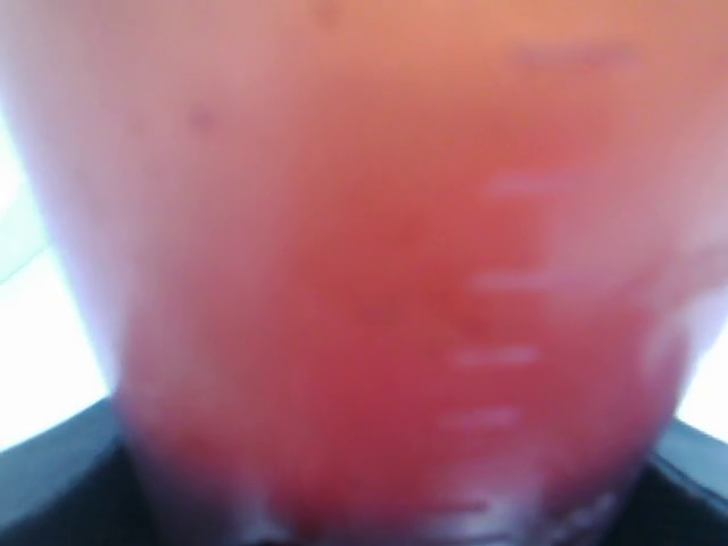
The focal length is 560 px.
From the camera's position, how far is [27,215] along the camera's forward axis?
33.6cm

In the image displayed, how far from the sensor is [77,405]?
286 millimetres

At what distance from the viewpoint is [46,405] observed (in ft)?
0.95

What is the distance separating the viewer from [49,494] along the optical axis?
0.07 meters

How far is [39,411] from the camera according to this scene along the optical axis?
289 mm

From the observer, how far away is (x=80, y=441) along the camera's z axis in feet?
0.25

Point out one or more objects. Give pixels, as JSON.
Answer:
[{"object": "bottle", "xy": [364, 262]}]
